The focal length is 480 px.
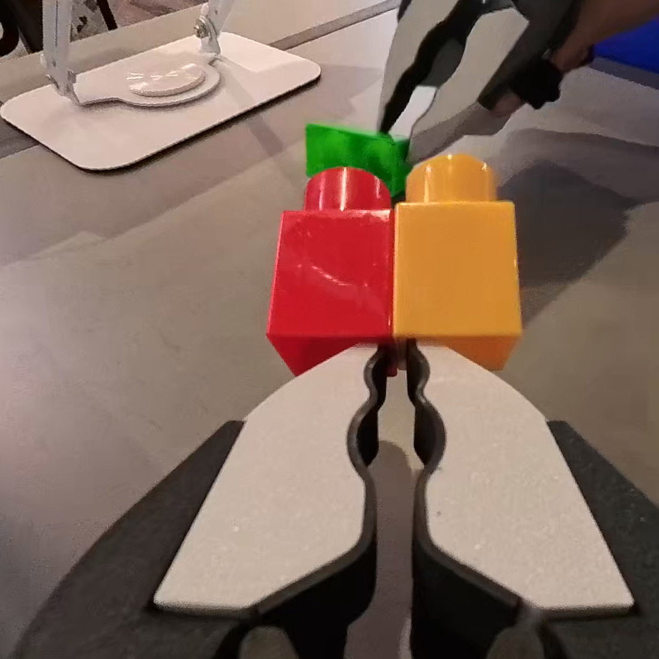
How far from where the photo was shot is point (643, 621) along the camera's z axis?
0.05m

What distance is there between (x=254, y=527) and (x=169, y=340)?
0.641 feet

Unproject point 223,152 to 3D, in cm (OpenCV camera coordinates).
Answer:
(-7.1, -12.5, 38.2)

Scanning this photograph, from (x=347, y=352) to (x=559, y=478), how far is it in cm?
5.8

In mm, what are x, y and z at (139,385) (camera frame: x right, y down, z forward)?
(-85, 28, 238)

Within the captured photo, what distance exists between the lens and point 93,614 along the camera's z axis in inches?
2.50

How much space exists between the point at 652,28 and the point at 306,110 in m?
0.29

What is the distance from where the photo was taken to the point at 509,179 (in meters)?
0.32

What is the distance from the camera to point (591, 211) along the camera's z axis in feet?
0.95

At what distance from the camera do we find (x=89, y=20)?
85.61 inches

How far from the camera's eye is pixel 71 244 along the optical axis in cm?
32.0

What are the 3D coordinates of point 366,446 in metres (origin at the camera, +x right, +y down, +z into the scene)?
(0.009, 0.025, 0.101)

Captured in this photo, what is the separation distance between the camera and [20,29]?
1485 mm

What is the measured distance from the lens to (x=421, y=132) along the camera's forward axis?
0.926 feet

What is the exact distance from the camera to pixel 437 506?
0.239ft
